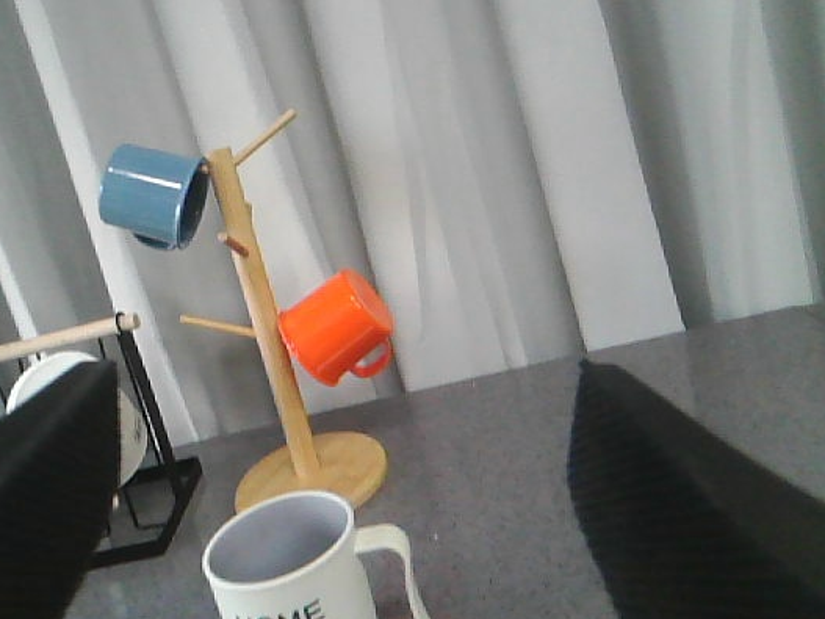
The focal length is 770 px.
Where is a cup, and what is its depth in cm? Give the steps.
Location: (154, 190)
Opposite edges: (100, 187), (203, 208)
Apparent size = √((203 - 100)² + (208 - 187)²) = 105 px
True size ≈ 8.0 cm
Distance from the camera = focal length · true size / apparent size = 770 · 8.0 / 105 = 58.7 cm
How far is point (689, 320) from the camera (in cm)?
75.9
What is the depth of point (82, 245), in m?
0.790
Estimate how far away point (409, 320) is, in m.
0.762
